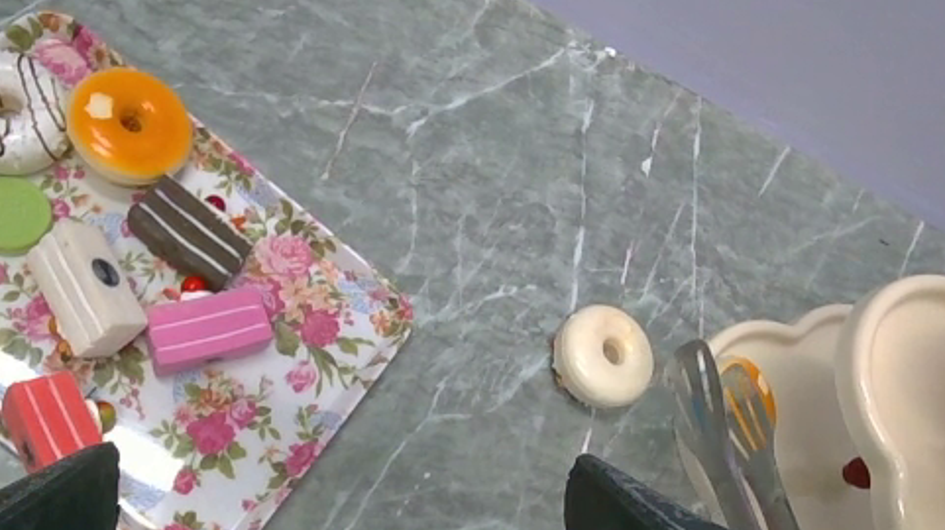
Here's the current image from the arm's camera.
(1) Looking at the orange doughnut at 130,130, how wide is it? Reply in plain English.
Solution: I'd estimate 67 millimeters.
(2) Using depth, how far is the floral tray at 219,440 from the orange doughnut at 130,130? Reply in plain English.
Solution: I get 184 millimeters.
